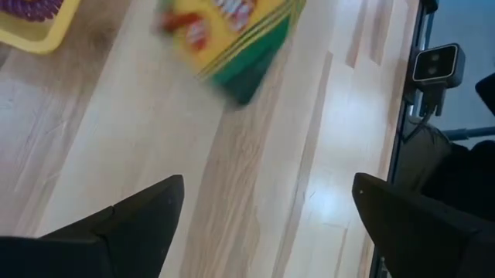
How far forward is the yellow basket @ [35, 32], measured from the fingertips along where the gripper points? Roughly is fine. 0.04 m
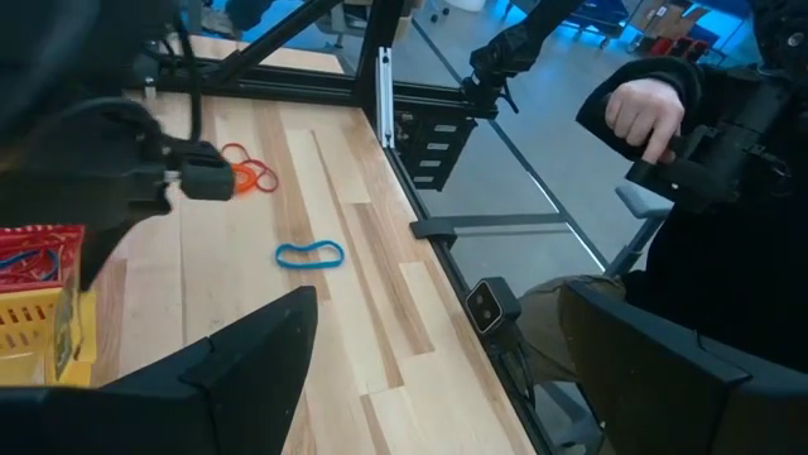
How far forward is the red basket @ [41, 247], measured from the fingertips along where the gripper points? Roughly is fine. 0.23 m
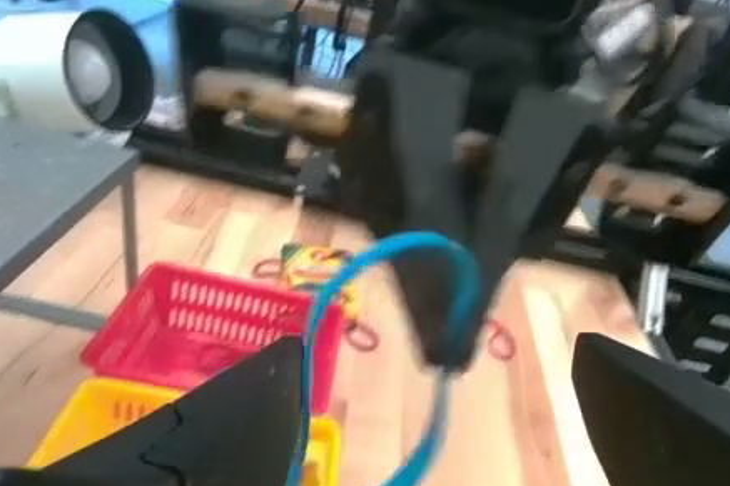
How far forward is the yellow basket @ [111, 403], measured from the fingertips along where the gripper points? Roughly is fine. 0.17 m
